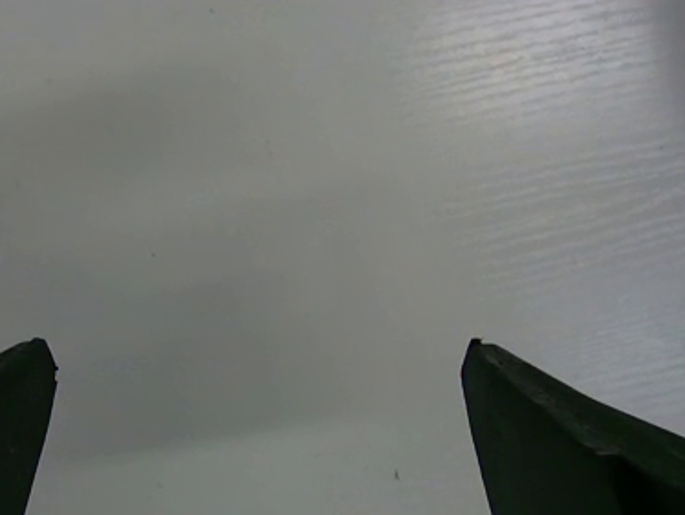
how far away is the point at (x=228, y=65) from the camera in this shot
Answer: 258mm
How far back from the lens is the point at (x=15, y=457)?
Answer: 125mm
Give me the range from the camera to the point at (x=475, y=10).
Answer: 255mm
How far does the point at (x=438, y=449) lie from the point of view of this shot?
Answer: 291mm
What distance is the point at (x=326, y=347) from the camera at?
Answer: 282mm
